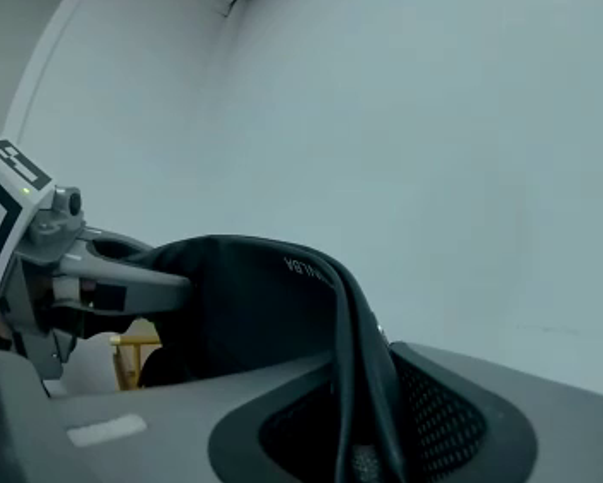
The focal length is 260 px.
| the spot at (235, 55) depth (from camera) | 49.2 in |
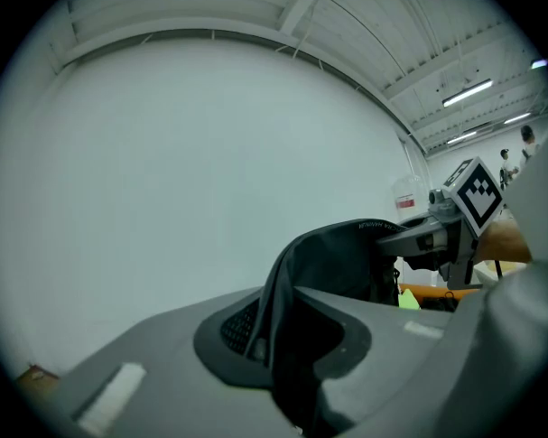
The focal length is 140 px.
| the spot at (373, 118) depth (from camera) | 45.4 in |
